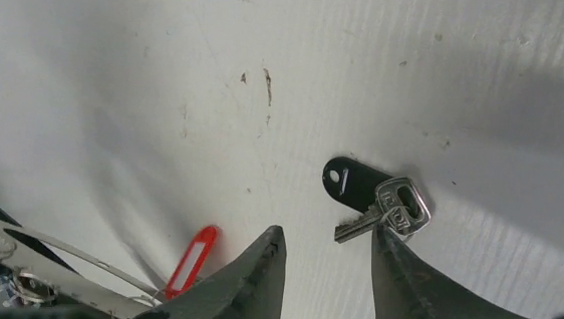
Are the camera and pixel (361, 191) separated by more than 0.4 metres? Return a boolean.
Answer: false
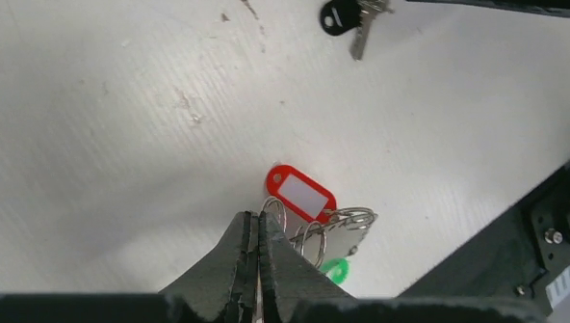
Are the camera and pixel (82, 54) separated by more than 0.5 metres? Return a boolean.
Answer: false
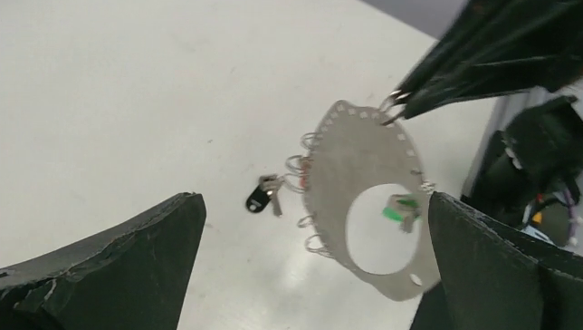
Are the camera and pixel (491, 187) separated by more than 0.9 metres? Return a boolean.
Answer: false
